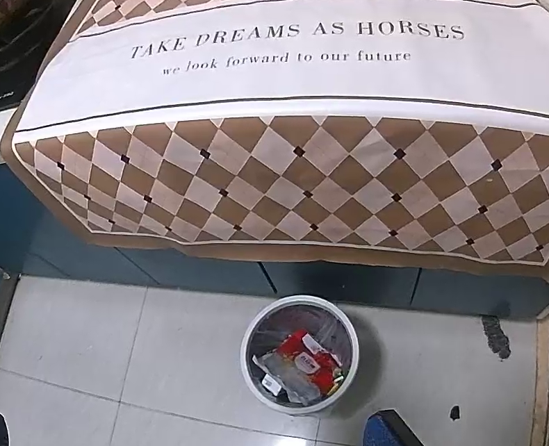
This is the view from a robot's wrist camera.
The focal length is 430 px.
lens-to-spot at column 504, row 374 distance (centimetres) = 94
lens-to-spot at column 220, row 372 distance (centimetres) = 110
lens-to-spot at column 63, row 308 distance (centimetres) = 131
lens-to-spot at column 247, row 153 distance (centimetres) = 54
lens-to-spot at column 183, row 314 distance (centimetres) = 121
